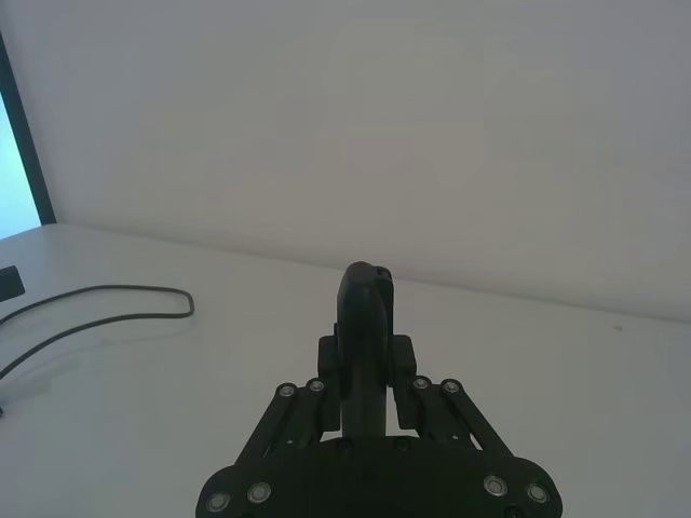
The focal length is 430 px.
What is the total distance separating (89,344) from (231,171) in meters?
0.29

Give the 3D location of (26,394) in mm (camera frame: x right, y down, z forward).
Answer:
(-271, 115, 355)

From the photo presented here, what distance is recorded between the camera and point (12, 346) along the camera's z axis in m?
0.41

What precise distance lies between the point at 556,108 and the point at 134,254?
0.57 m

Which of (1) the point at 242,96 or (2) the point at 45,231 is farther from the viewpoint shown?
(2) the point at 45,231

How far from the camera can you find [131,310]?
0.47 m

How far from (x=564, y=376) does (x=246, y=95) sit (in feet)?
1.59

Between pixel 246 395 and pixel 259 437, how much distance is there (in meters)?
0.26

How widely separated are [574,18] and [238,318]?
463 mm

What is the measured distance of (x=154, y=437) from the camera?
323mm

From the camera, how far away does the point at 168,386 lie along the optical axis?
372 mm

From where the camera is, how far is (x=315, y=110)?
526mm

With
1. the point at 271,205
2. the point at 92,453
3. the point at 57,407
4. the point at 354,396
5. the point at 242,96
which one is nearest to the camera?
the point at 354,396

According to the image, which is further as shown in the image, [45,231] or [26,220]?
[26,220]

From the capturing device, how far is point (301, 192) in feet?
1.91

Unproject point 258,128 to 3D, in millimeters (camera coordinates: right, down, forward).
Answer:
(-117, -171, 558)

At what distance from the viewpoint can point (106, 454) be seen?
1.007 ft

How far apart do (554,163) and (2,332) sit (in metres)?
0.61

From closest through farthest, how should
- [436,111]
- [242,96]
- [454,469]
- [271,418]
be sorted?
[454,469], [271,418], [436,111], [242,96]

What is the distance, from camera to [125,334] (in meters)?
0.43

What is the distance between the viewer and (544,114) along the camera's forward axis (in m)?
0.46

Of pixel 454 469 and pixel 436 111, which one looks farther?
pixel 436 111

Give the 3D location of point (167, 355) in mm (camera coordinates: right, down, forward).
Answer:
(-174, 93, 408)
